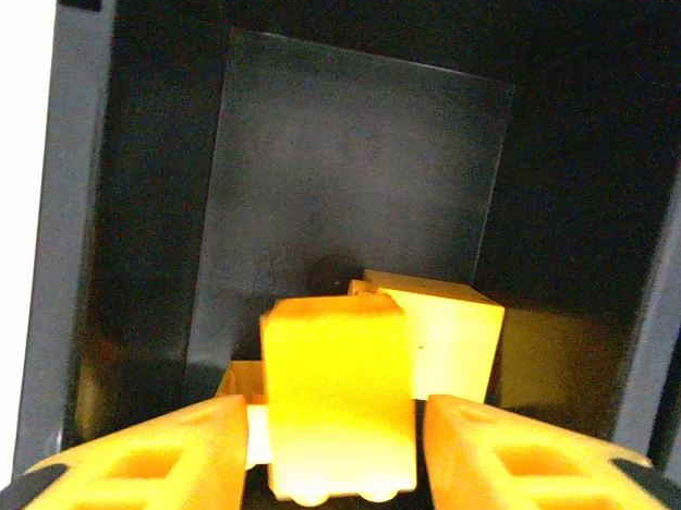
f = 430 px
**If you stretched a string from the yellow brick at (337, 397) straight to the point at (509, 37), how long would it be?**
Roughly 10.4 centimetres

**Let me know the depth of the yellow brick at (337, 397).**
Roughly 9.7 centimetres

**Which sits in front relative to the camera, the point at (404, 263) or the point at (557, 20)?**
The point at (557, 20)

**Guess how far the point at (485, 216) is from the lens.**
Roughly 15.1 centimetres

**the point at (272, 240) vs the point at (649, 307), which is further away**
The point at (272, 240)

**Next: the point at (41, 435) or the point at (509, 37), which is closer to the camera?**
The point at (41, 435)

